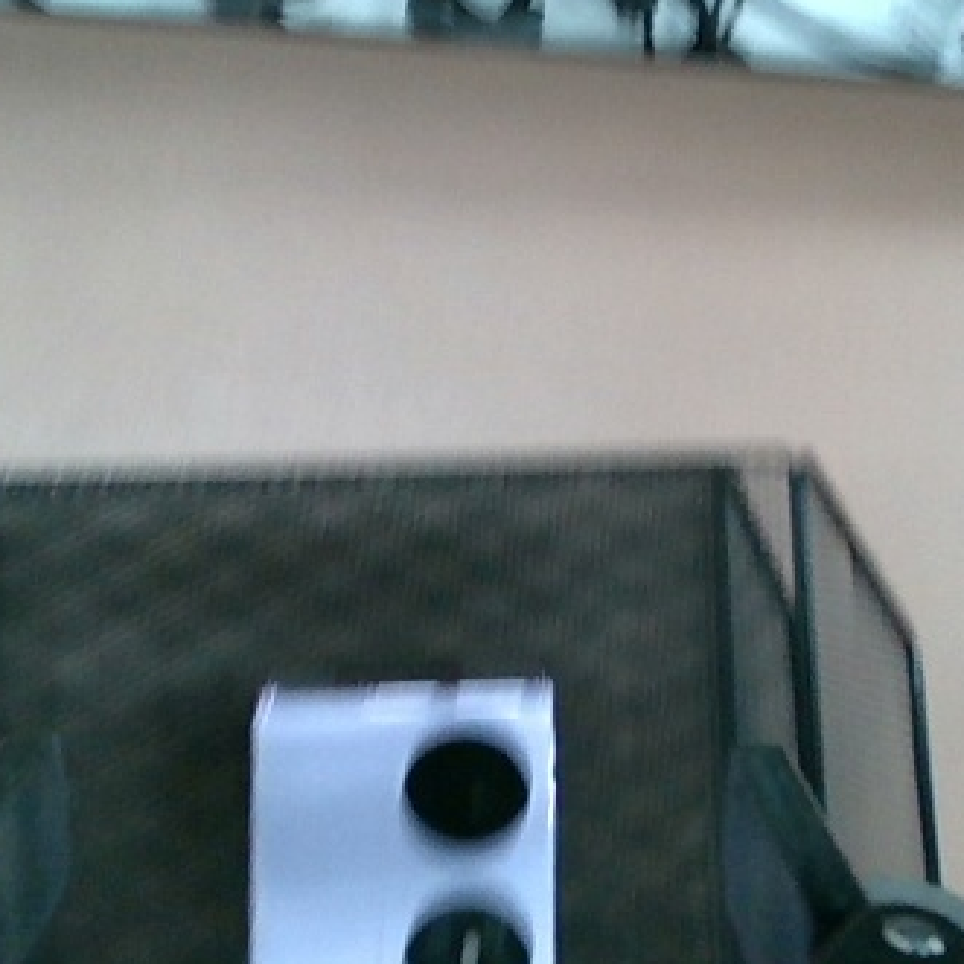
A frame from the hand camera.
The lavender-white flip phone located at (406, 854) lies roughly 12.5 centimeters from the fingertips.
